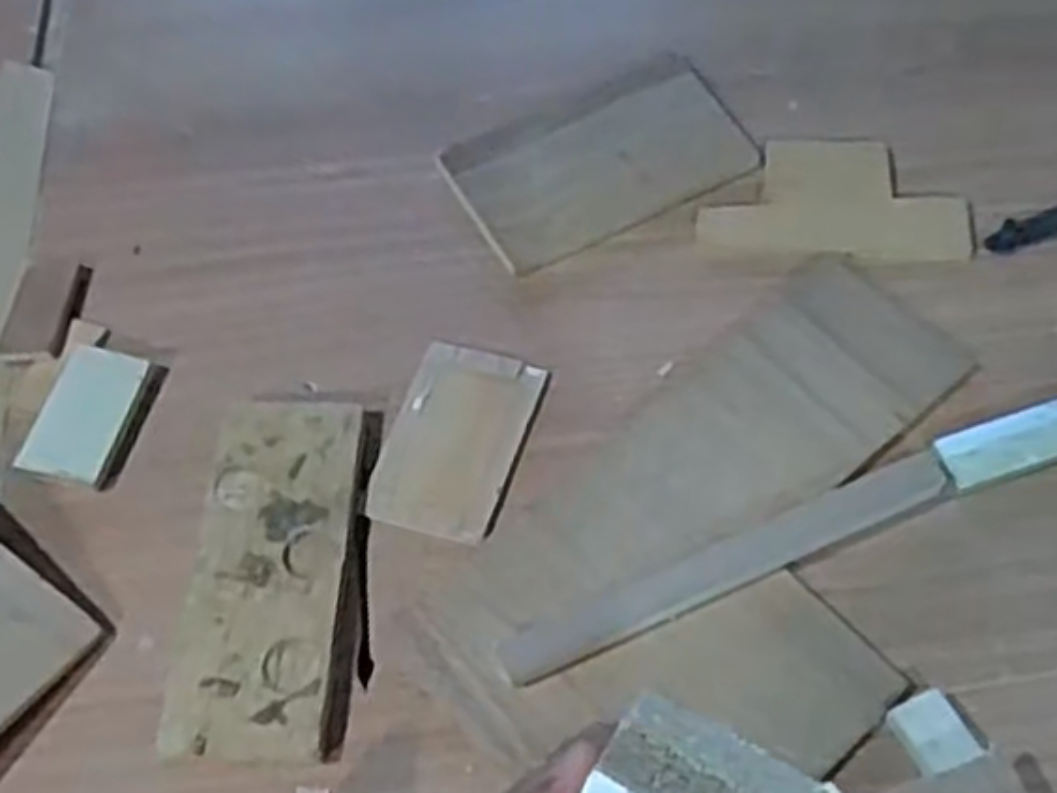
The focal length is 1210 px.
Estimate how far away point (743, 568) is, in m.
0.752
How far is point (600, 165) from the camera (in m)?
0.923
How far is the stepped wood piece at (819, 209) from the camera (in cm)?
90.3
